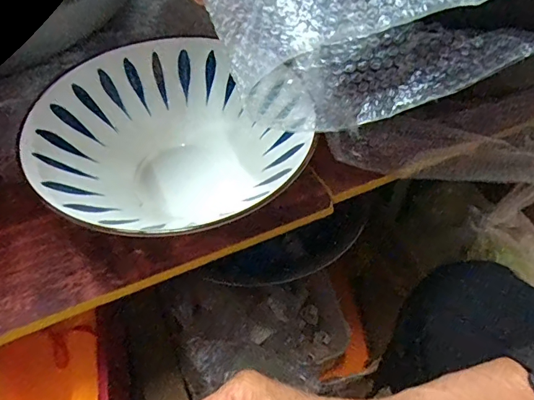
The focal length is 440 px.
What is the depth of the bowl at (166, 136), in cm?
32.4
